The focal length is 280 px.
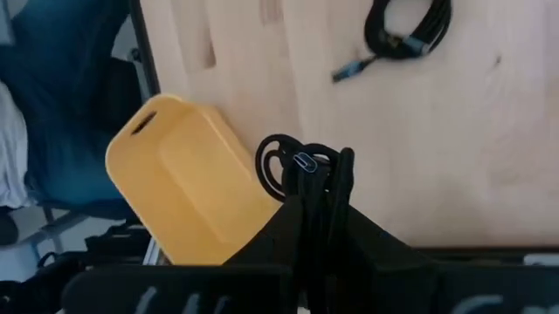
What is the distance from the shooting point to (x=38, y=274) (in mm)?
442

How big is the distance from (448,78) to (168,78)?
1.087 ft

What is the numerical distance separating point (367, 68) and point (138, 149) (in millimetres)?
292

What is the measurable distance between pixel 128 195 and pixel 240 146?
0.145 m

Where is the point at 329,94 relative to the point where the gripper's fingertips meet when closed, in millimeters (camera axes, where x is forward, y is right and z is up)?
(209, 45, 90)

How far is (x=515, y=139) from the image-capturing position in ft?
0.898

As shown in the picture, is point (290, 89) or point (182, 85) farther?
point (182, 85)

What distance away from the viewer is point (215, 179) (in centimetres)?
38.2

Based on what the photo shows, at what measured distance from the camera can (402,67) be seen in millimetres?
290

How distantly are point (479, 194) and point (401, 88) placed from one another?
0.137 metres

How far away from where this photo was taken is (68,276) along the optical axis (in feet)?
1.499

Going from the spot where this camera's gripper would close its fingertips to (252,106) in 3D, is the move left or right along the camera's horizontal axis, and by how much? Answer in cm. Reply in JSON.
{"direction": "left", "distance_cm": 4.4}

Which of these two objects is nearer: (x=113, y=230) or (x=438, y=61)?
(x=438, y=61)

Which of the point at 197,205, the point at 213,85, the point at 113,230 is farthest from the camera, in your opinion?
the point at 113,230

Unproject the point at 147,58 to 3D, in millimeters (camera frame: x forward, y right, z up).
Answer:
(379, -178, 135)

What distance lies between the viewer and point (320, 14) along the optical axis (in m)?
0.303

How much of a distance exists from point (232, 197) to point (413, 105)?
24.4 cm

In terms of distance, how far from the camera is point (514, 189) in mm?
282

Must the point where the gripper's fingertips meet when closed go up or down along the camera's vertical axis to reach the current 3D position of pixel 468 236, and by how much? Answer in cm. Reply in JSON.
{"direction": "down", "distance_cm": 6.6}

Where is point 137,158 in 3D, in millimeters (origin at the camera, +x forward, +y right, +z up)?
(363, -182, 0)

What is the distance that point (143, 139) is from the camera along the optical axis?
13.98 inches

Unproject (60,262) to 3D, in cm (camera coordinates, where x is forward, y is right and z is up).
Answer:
(47.2, -36.7, -17.4)

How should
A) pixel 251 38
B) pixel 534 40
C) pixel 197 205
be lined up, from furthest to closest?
pixel 197 205
pixel 251 38
pixel 534 40

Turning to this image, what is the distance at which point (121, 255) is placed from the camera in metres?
0.453

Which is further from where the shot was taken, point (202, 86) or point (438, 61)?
point (202, 86)

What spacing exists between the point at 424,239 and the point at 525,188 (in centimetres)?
10.8

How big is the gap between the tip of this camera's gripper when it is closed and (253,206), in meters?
0.269
